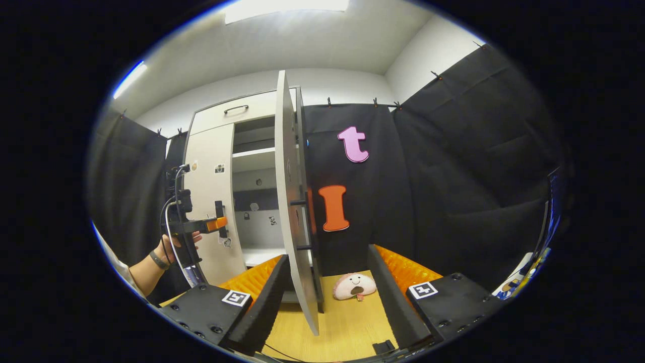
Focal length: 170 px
Operator: How far is the round plush toy seen at (355,285) from where the picture was taken?
Robot: The round plush toy seen at (355,285) sits about 44.1 centimeters away.
Operator: Checking: how far is pixel (223,203) from my camera right now?
Robot: 32.7 centimeters, roughly.
Operator: What distance separates pixel (378,109) from the camera?
Robot: About 79.1 centimeters.
Operator: How much distance separates the camera from pixel (247,258)?
Robot: The camera is 39.0 centimeters from pixel (247,258).
Operator: Next: depth of pixel (324,169) minus depth of pixel (267,237).
Robot: Roughly 15.8 centimeters farther from the camera.
